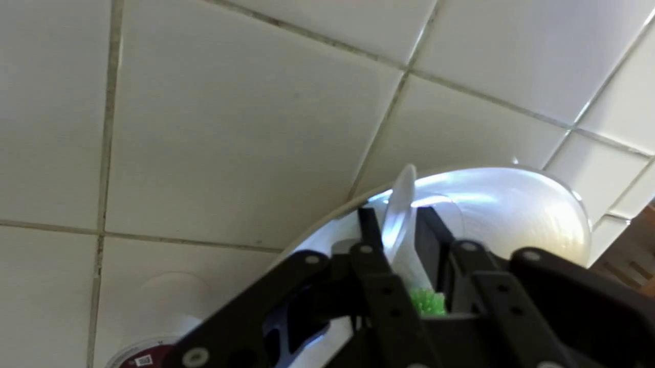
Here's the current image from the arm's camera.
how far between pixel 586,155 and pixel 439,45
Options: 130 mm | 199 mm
130 mm
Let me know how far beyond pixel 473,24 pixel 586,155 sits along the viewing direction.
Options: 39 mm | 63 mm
63 mm
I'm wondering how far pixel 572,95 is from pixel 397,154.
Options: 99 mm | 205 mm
99 mm
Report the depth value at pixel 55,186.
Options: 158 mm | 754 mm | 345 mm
158 mm
